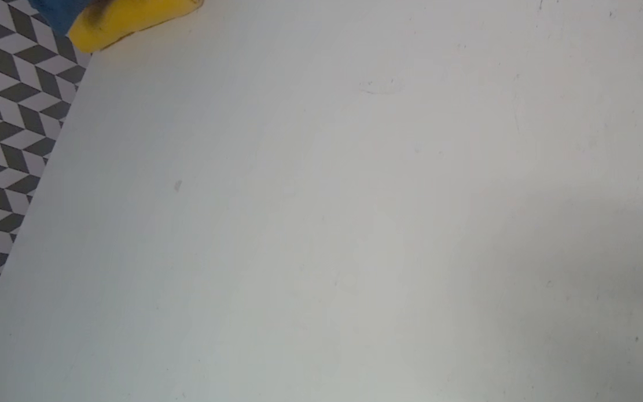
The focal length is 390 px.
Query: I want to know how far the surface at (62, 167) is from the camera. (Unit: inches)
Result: I'd say 20.0 in.
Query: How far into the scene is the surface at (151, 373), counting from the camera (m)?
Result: Its depth is about 0.295 m.
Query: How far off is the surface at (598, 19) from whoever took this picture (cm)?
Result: Roughly 15.7 cm from the viewpoint.
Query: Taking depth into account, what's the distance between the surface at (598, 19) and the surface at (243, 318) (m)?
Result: Close to 0.242 m.
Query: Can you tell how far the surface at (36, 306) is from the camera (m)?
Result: 0.441 m.
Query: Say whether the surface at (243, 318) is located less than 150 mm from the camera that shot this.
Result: no
